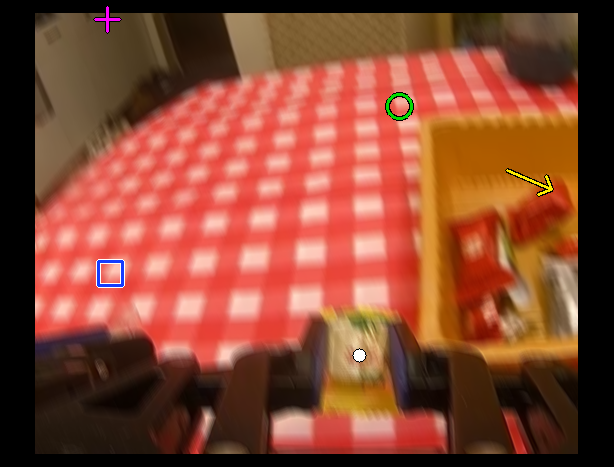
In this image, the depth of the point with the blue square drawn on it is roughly 45.4cm.
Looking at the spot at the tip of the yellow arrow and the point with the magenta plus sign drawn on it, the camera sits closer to the spot at the tip of the yellow arrow.
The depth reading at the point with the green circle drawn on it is 57.8cm.
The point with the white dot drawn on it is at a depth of 13.1cm.
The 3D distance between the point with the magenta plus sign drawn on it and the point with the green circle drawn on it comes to 269.1cm.
